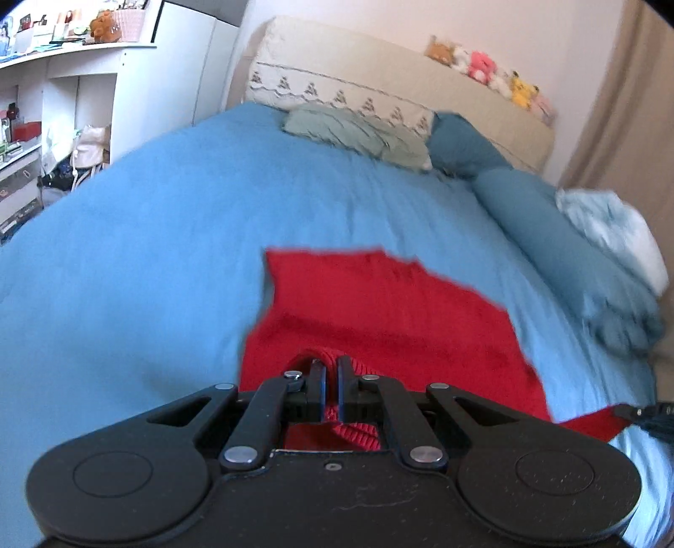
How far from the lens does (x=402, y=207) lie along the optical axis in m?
0.837

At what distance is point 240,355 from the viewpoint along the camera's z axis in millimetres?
317

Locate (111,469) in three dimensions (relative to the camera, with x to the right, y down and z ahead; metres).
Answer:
(-0.048, 0.038, 0.046)

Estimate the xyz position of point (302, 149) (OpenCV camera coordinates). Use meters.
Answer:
(-0.108, -0.490, 0.993)

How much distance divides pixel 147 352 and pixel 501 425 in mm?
313

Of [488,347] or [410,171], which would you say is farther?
[410,171]

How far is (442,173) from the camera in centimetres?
138.9

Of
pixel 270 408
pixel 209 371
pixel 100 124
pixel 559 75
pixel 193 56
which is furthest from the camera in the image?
pixel 559 75

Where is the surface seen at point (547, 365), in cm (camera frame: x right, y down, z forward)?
(39.9, 13.6, 47.7)

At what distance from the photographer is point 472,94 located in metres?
1.388

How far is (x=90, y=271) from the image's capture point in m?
0.315

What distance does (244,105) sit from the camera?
51.45 inches

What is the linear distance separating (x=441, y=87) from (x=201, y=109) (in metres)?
1.276

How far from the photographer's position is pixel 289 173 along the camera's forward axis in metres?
0.769

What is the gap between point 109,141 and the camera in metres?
0.691

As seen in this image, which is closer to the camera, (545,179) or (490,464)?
(490,464)

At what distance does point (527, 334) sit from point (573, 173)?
4.132ft

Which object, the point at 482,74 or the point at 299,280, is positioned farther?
the point at 482,74

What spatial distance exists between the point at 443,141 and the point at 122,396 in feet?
5.519

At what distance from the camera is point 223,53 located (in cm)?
121.0

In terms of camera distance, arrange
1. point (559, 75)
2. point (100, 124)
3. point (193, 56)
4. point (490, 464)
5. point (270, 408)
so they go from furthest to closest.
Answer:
1. point (559, 75)
2. point (193, 56)
3. point (100, 124)
4. point (270, 408)
5. point (490, 464)

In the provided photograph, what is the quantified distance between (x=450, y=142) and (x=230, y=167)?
1.228 m

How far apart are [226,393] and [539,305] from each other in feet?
2.501
